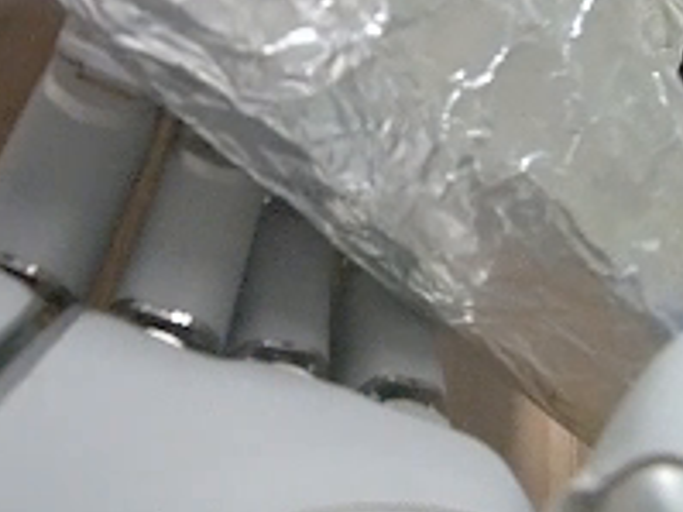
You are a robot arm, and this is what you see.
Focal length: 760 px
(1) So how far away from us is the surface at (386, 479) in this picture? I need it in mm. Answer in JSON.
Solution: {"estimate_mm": 66}
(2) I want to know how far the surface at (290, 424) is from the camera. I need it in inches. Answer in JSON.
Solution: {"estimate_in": 2.7}
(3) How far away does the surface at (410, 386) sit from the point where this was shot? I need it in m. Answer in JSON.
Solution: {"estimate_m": 0.105}
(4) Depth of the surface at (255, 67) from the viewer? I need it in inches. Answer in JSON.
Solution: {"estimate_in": 3.1}
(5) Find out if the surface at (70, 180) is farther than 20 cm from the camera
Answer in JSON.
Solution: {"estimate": false}
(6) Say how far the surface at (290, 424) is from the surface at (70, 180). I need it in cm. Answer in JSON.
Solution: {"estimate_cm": 4.3}
